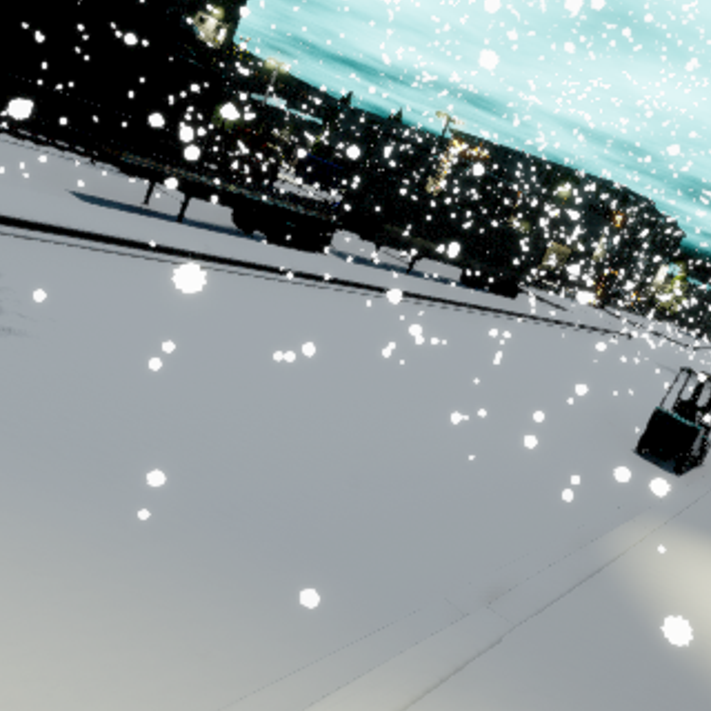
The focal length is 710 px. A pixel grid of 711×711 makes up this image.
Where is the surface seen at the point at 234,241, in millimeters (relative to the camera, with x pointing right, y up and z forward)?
(-3556, 3501, 20959)

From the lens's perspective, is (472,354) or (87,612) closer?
(87,612)

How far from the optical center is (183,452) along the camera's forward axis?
26.7ft

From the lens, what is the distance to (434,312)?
24.9m

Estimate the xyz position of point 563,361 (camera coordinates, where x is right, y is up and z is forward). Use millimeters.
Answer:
(7614, -60, 25877)

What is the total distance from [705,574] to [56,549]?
844cm

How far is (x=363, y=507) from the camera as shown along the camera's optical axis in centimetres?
860

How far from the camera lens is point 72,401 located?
825 cm

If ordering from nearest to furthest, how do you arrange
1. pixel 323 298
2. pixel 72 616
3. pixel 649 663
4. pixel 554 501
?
1. pixel 72 616
2. pixel 649 663
3. pixel 554 501
4. pixel 323 298

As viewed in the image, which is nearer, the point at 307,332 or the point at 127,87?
the point at 307,332

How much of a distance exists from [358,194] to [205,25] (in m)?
32.3

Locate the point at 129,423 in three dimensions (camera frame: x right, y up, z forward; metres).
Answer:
(-2.52, -0.69, 8.30)

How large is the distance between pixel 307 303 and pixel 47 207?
635 centimetres

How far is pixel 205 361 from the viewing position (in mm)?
11143

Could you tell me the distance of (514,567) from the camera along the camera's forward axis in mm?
8472

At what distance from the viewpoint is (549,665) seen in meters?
6.51

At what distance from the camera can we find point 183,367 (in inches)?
414

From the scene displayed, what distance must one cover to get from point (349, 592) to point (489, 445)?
6.40m

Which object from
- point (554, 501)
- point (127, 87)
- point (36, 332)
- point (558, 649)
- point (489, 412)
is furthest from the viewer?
point (127, 87)

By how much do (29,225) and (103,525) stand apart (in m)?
9.55

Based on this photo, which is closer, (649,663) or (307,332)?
(649,663)

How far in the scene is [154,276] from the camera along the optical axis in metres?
14.7

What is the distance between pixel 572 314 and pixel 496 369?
27.3 m
